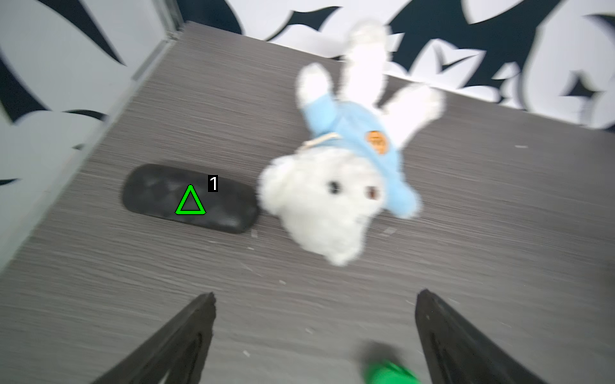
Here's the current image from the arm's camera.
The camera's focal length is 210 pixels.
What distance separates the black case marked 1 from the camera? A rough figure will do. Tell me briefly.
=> I'd estimate 251 millimeters.
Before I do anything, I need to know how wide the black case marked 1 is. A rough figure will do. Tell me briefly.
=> Approximately 61 millimeters.
